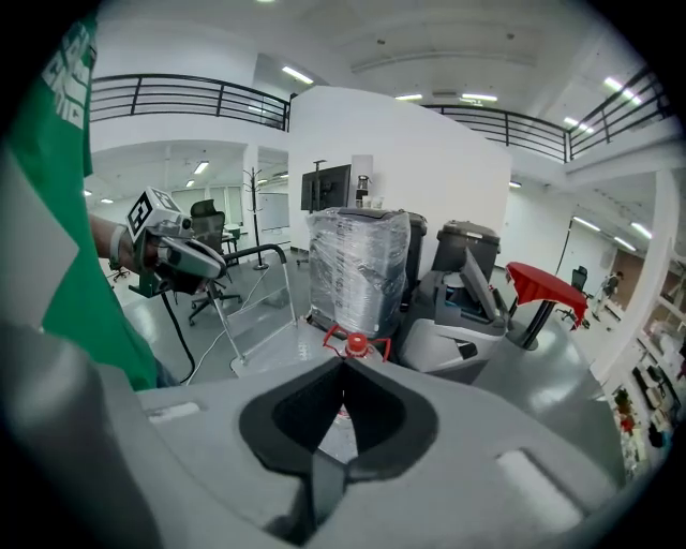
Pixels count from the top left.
Of the two, pixel (x=419, y=205) and pixel (x=397, y=271), which one is farther back? Reply in plain English.
Answer: Of pixel (x=419, y=205) and pixel (x=397, y=271), the one sitting further away is pixel (x=419, y=205).
how far between pixel (x=276, y=217) and pixel (x=378, y=313)
Reply in plain English.
Answer: The Euclidean distance from pixel (x=276, y=217) to pixel (x=378, y=313) measures 3.77 metres.
Distance of pixel (x=304, y=262) from the lens? Reply in plain English.
Answer: Pixel (x=304, y=262) has a depth from the camera of 3.22 metres.
How far is pixel (x=356, y=149) from where the picture was taken? Reply in plain English.
Answer: Pixel (x=356, y=149) sits 2.27 metres from the camera.
What's the distance from my viewpoint to pixel (x=330, y=233)? Reply in plain English.
Answer: Pixel (x=330, y=233) has a depth from the camera of 1.04 metres.
